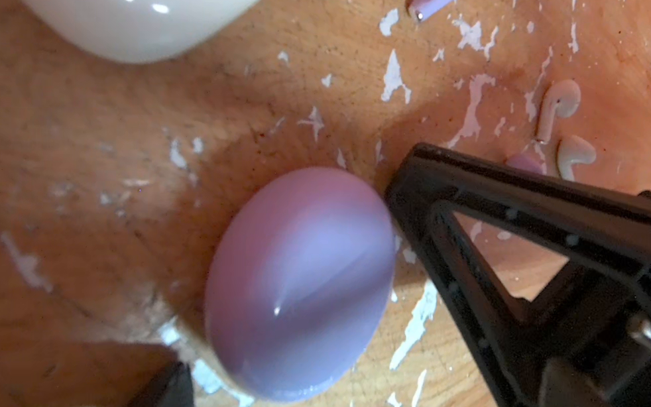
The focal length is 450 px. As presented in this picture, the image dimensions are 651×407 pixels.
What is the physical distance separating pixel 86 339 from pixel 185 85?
47mm

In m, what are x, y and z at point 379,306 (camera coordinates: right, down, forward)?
(0.014, 0.023, 0.115)

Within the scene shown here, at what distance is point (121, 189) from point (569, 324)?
0.113m

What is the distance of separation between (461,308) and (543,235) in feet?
0.100

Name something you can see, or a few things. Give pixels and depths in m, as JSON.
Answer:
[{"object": "closed lavender charging case", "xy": [299, 284], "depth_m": 0.095}]

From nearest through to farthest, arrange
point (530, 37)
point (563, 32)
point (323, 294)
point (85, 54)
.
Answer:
1. point (85, 54)
2. point (323, 294)
3. point (530, 37)
4. point (563, 32)

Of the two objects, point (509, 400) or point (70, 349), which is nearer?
point (70, 349)

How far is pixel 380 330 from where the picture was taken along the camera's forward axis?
0.156 meters

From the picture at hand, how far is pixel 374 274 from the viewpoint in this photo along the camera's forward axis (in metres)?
0.110

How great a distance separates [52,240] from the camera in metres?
0.081

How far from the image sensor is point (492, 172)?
0.409 feet

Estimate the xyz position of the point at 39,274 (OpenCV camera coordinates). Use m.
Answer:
(-0.047, 0.010, 0.081)

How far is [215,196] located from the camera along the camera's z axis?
100mm

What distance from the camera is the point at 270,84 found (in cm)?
10.1

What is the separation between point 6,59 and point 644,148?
46.9 centimetres

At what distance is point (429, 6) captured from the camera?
0.120m

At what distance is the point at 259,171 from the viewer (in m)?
0.105

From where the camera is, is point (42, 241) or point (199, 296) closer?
point (42, 241)
